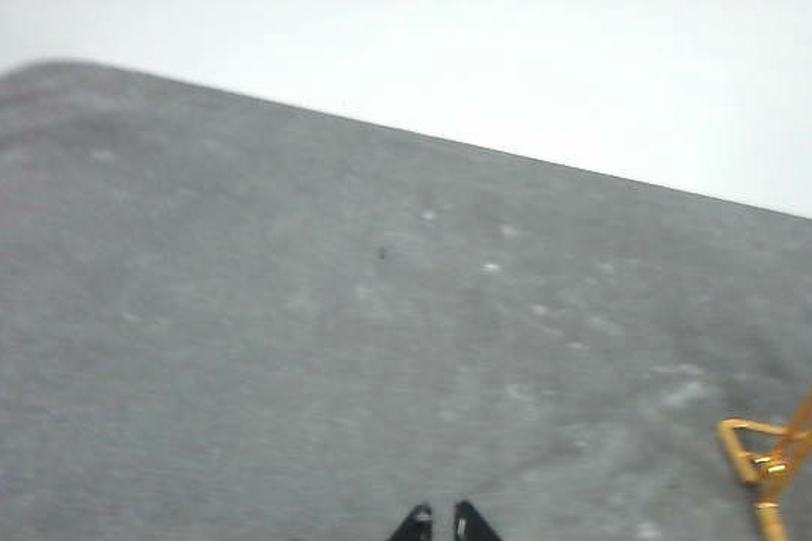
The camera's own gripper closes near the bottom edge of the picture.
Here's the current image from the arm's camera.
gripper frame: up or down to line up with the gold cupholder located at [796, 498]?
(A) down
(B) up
A
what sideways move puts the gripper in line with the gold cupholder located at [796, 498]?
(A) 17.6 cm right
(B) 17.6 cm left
A
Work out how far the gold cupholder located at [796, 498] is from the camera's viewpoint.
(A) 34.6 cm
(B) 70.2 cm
A
